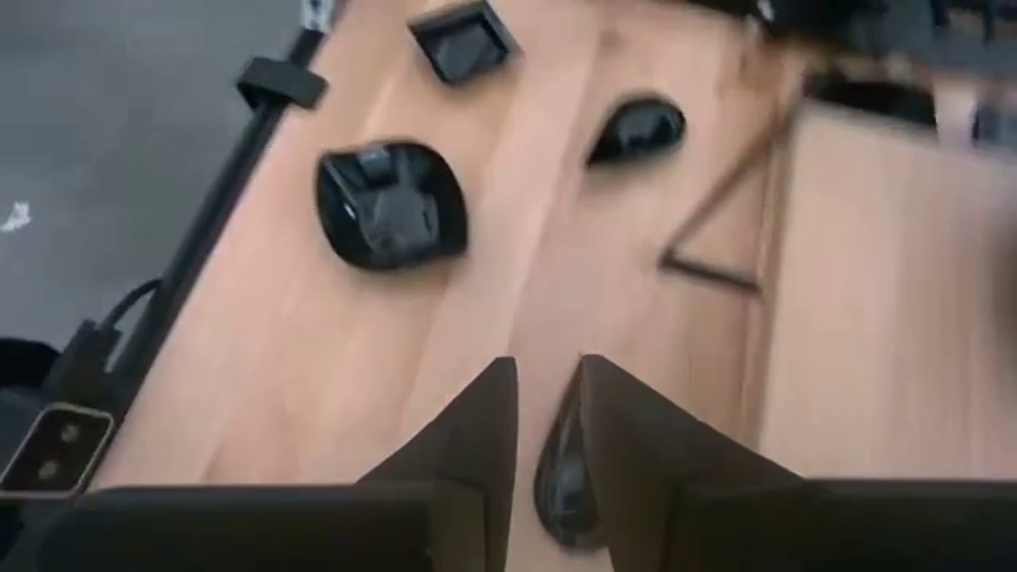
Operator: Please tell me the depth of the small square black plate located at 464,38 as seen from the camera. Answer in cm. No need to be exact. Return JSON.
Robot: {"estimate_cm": 37}
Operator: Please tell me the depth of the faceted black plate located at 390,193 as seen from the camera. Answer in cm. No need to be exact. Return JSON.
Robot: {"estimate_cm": 31}
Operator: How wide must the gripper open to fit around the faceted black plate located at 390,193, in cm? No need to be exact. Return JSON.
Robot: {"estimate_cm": 8}
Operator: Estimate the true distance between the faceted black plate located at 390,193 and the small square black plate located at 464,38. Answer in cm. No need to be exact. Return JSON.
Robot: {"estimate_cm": 14}
